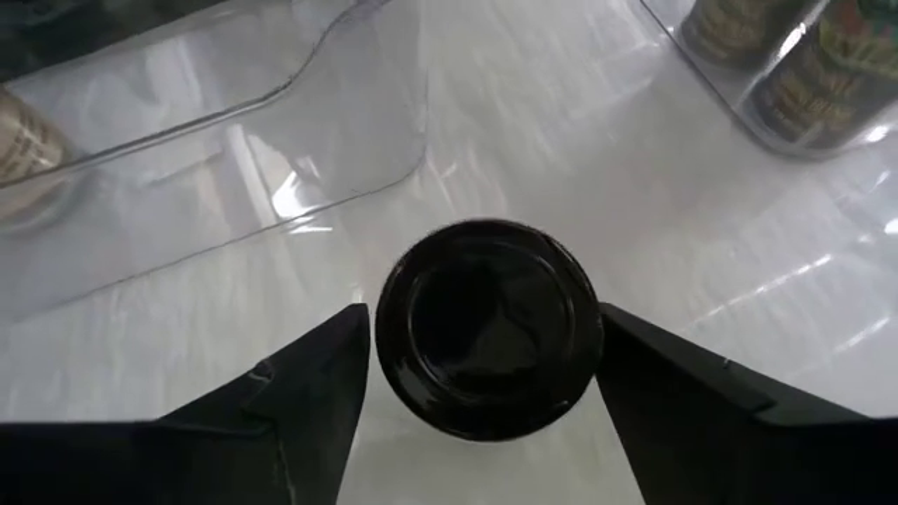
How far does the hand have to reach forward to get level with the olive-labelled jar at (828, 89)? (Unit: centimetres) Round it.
Still 10 centimetres.
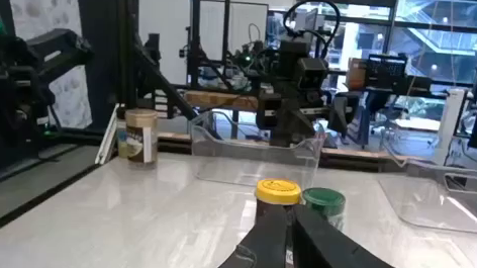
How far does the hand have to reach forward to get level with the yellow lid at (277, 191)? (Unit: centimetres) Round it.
Still 21 centimetres.
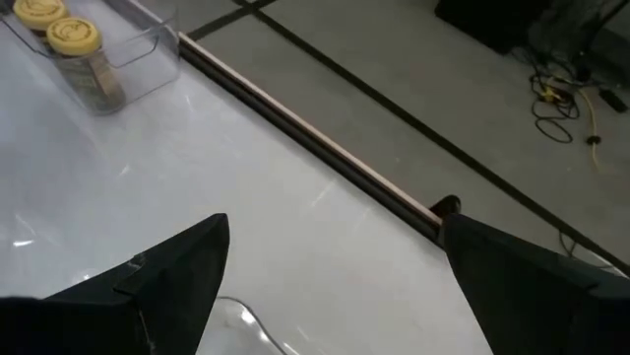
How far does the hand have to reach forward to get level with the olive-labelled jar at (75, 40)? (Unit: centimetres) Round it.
Still 28 centimetres.
